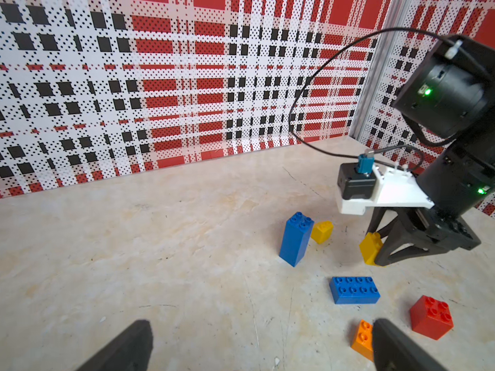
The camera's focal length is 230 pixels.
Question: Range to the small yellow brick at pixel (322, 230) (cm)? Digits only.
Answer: 41.1

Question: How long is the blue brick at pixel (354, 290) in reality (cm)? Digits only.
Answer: 6.5

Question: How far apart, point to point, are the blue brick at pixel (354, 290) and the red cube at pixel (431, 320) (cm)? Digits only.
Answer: 9.4

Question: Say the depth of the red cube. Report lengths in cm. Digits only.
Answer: 29.5

